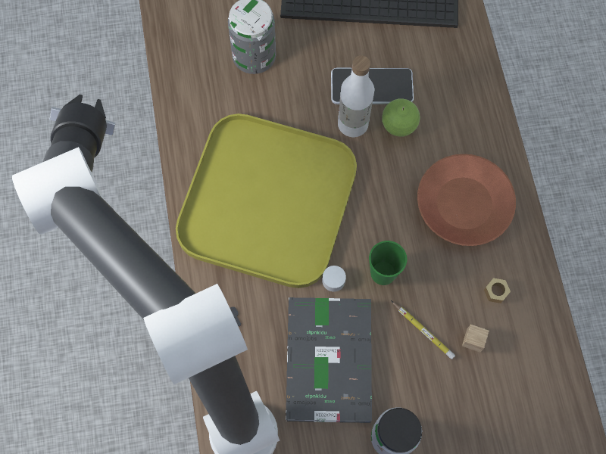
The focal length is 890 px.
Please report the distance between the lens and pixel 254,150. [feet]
5.6 feet
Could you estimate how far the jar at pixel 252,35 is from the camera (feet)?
5.3 feet
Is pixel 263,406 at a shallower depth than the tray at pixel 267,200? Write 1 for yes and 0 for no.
1
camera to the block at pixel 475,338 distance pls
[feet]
5.1 feet
